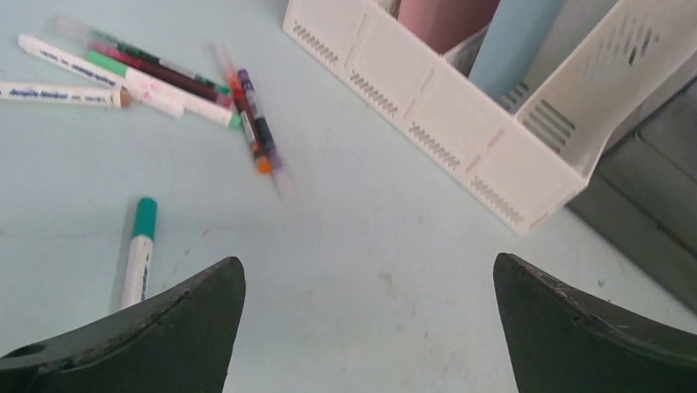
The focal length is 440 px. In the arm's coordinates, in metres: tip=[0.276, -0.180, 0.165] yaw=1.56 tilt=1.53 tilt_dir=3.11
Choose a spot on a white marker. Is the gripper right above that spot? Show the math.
White marker: pixel (160, 101)
Where the gripper would land: (273, 384)
Gap right in the picture ≈ -0.118 m
Gap up in the picture ≈ 0.198 m
Picture right, in the arm's axes = (cos(yaw), sin(yaw)) = (cos(1.56), sin(1.56)) = (0.011, 1.000)
Picture up, in the arm's axes = (-sin(yaw), cos(yaw)) = (-1.000, 0.011)
Move = gap right * picture right + gap up * picture up = -0.118 * (0.011, 1.000) + 0.198 * (-1.000, 0.011) = (-0.199, -0.116) m
Goal = tip + move = (0.276, -0.180) + (-0.199, -0.116) = (0.077, -0.296) m
Length of the move = sqrt((-0.199)^2 + (-0.116)^2) = 0.230 m
Lined up (within 0.02 m)? 0.230 >= 0.02, so no
